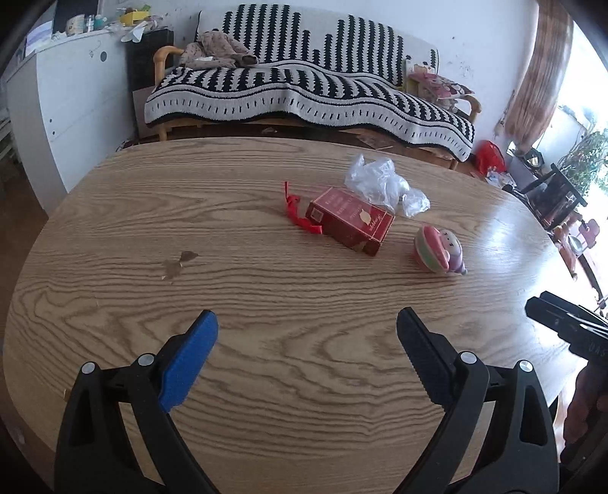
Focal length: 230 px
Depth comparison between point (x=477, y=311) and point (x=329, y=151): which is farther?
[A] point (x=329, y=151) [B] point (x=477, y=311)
A

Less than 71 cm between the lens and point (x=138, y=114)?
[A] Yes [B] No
B

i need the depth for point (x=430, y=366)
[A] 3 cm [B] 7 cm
B

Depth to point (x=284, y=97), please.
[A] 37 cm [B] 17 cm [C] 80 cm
C

